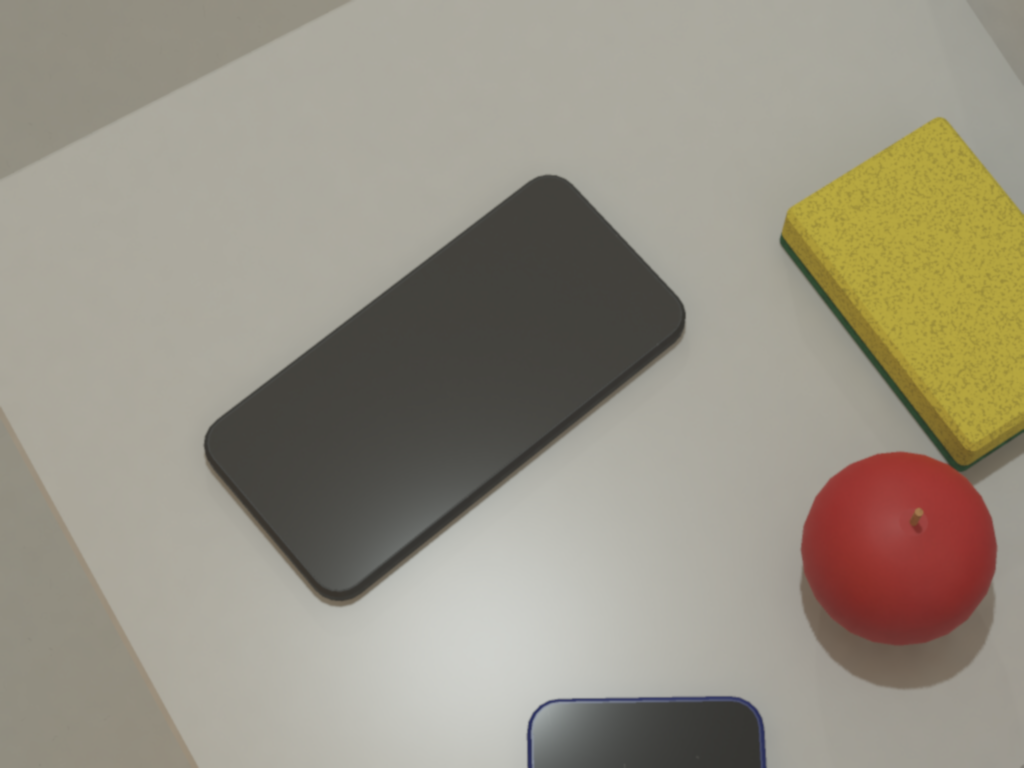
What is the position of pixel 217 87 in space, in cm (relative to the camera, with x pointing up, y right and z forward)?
(10.6, -10.5, 82.9)

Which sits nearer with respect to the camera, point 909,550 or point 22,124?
point 909,550

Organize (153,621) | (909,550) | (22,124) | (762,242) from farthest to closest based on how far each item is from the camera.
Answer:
(22,124) > (762,242) > (153,621) > (909,550)

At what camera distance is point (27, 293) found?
31.51 inches

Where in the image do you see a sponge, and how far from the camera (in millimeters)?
(926, 284), 777 millimeters

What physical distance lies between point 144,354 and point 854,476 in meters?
0.24

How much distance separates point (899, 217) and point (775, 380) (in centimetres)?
6.9

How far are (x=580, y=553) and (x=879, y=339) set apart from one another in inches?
4.82

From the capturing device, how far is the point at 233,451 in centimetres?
77.2

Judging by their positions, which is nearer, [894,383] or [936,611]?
[936,611]

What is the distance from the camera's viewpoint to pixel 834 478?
73.7cm

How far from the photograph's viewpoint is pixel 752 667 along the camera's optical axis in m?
0.76

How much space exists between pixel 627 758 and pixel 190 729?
141mm

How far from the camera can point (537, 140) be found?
32.36 inches

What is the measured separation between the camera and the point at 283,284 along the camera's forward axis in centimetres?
80.2

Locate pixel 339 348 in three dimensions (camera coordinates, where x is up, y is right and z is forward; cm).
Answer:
(1.2, -5.8, 78.5)

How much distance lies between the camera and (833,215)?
0.79m

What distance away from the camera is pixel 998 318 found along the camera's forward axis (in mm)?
772
